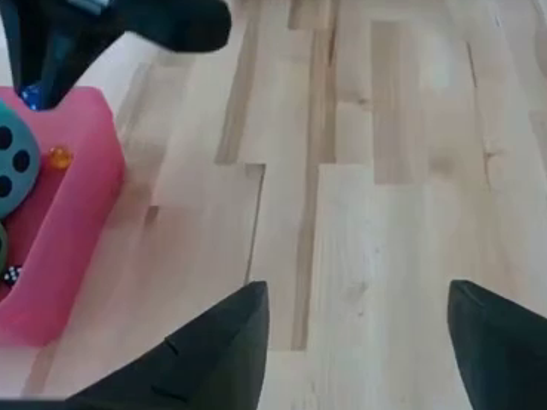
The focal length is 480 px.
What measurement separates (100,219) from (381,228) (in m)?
0.210

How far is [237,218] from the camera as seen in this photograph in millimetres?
367

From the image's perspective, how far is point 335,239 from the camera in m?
0.345

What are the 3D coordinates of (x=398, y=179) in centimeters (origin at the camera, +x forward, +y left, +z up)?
(37.0, -9.8, 2.0)

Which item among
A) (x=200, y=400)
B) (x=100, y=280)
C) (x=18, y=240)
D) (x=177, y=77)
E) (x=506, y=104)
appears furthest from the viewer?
(x=177, y=77)

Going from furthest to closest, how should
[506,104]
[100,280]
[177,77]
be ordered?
[177,77], [506,104], [100,280]

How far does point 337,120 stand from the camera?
41.6 centimetres

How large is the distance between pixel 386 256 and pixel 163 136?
221 millimetres

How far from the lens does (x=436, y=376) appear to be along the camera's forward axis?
0.278m

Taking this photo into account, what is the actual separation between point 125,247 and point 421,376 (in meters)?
0.226

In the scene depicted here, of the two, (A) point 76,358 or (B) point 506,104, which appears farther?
(B) point 506,104

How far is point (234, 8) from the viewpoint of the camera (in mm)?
537

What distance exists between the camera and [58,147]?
0.414 m

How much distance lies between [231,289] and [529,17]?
411 mm

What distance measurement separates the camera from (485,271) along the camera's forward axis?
0.314 metres

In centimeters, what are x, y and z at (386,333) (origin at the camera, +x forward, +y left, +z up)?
(29.8, -7.2, -8.2)

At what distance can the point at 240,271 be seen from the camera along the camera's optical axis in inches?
13.35

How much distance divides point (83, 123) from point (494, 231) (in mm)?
325

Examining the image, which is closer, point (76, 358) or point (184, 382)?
point (184, 382)

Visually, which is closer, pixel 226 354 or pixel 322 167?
pixel 226 354

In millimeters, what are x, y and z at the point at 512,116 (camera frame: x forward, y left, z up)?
(395, -205, 76)

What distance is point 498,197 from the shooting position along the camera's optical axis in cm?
34.8

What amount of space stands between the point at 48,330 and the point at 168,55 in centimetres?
29.7
